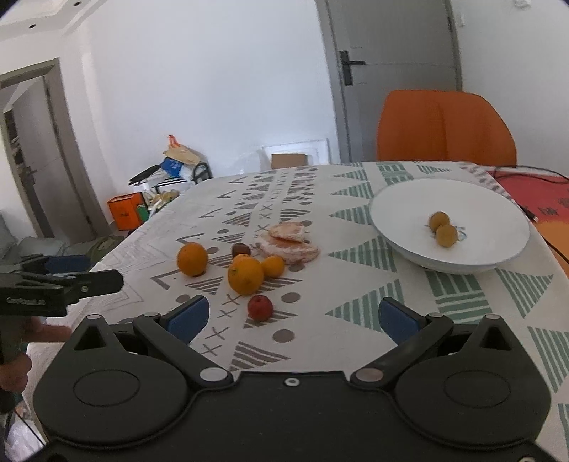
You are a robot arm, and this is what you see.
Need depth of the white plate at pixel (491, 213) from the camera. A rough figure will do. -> Somewhere near 28cm.
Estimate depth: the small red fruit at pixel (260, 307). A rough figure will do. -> Estimated at 23cm.
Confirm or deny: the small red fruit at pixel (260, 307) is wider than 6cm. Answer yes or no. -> no
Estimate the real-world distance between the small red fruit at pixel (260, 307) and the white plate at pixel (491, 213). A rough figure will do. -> My estimate is 31cm.
